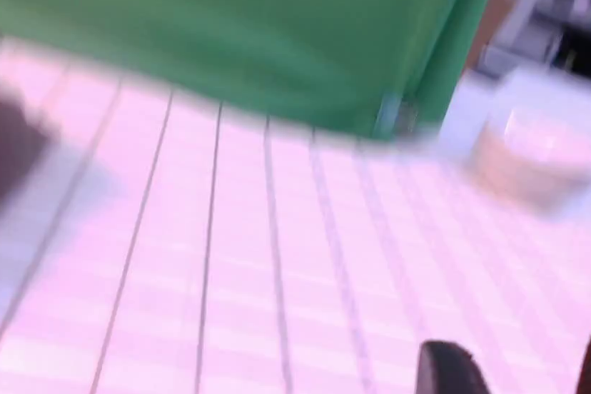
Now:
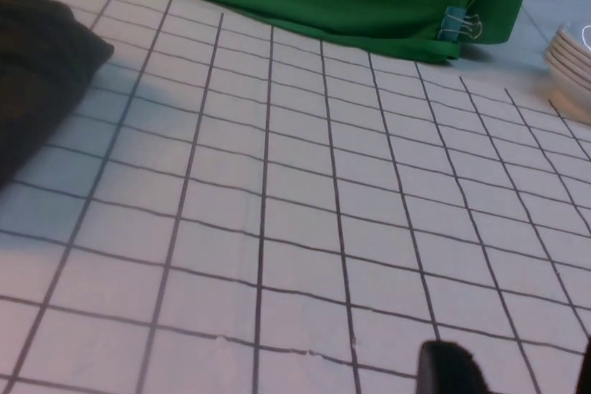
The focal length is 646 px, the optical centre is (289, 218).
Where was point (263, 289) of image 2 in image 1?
[204, 343]
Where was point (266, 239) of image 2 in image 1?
[208, 298]
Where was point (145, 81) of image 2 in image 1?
[95, 153]
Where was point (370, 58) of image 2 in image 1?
[315, 134]
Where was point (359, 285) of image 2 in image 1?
[296, 340]
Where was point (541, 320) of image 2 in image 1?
hidden
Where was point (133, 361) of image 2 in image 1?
out of view
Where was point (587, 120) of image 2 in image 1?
[517, 192]
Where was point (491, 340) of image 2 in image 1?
out of view
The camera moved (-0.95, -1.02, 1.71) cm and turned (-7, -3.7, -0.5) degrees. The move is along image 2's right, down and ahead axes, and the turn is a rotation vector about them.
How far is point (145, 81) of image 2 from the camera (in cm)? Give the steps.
Same point in image 1: (95, 153)
Lens distortion: small
Corrected for the turn = (95, 153) rotated by (7, 3.7, 0.5) degrees = (137, 72)
Disparity in y = 72 − 81 = -9 px, too small to triangulate
Depth by eye ≈ 46.1 cm
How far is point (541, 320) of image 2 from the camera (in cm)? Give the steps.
Same point in image 1: hidden, so can't triangulate
Depth by eye ≈ 36.6 cm
